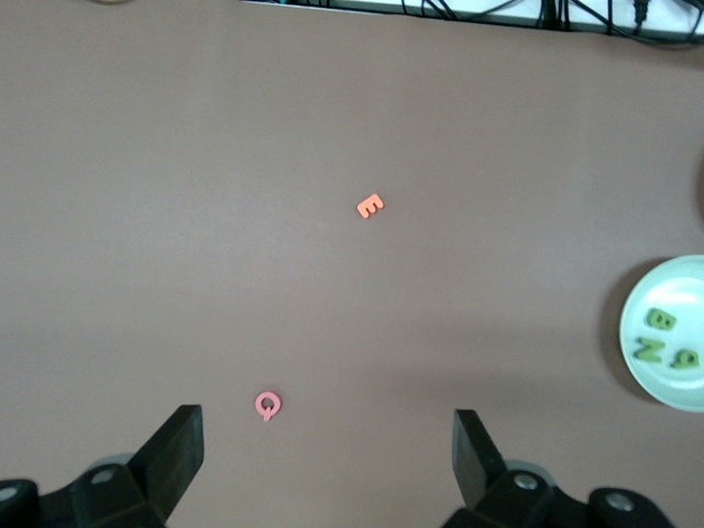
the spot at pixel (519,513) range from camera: 93 mm
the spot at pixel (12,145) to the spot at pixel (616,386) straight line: 887 mm
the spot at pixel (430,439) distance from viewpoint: 570 mm
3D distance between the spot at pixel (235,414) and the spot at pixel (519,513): 541 mm
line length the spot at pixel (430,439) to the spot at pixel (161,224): 467 mm
